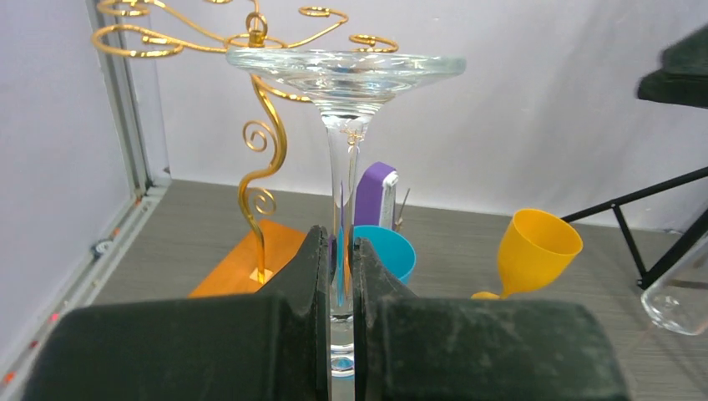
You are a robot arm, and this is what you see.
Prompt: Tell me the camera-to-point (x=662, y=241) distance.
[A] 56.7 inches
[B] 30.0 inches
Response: B

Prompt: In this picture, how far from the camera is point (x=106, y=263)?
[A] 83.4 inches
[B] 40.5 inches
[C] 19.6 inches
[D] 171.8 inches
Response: C

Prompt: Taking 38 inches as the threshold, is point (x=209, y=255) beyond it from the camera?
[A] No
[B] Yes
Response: A

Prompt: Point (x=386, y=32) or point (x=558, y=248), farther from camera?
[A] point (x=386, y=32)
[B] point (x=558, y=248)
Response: A

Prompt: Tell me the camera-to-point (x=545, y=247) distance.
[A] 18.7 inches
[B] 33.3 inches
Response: A

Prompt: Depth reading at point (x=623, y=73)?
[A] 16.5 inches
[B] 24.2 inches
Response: B

